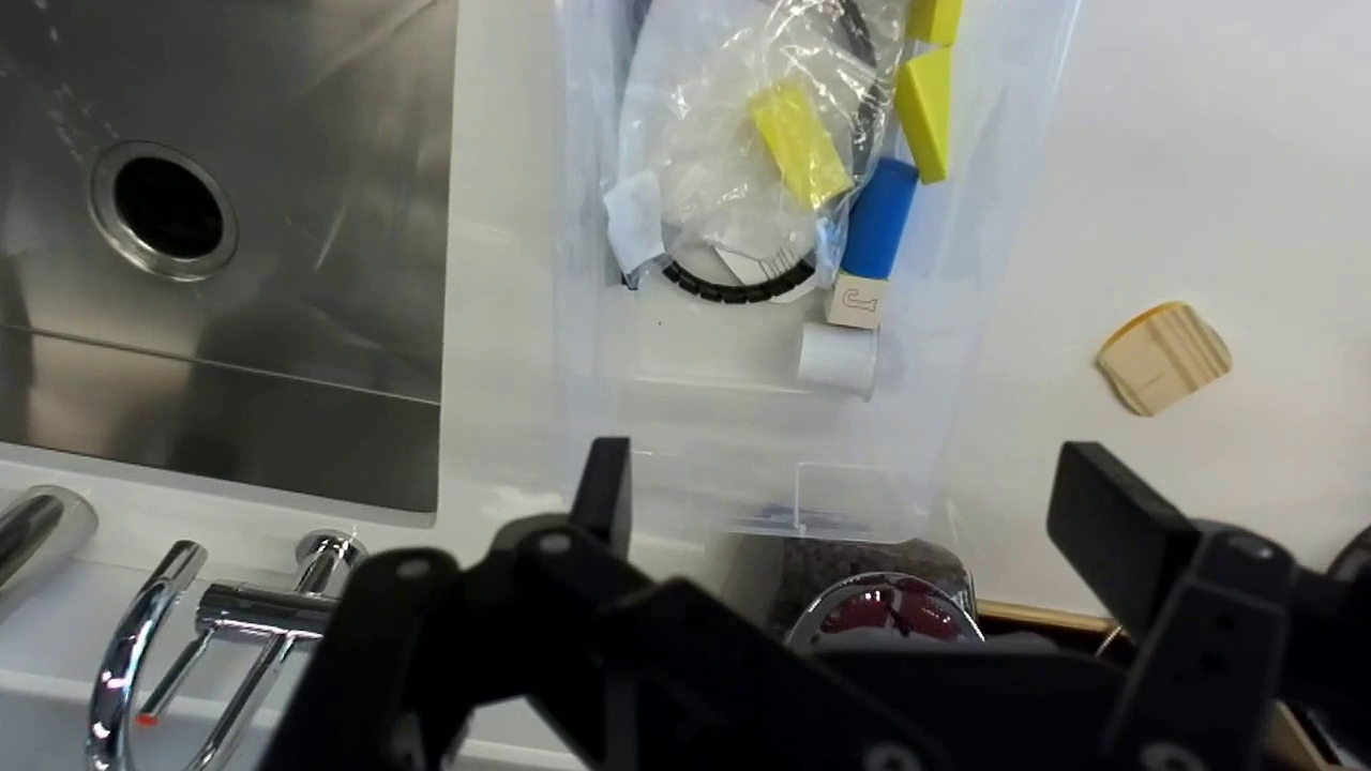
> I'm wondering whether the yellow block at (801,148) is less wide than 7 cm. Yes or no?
Yes
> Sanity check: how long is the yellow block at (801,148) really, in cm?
6.4 cm
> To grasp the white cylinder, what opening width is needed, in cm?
4.3 cm
